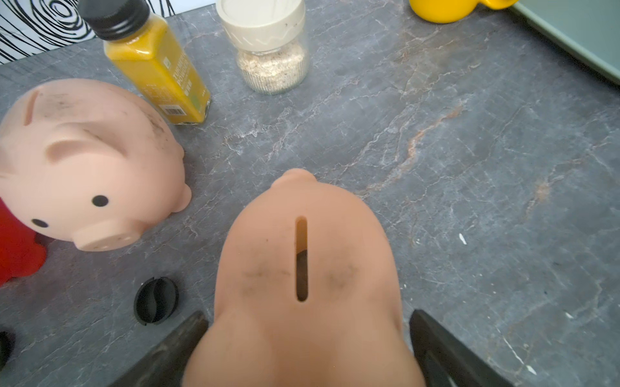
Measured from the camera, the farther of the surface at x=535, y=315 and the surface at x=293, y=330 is the surface at x=535, y=315.
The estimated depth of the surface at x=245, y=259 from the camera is 8.8 cm.
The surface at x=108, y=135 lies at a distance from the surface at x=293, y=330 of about 15.3 cm.
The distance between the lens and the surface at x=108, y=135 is 13.3 cm.
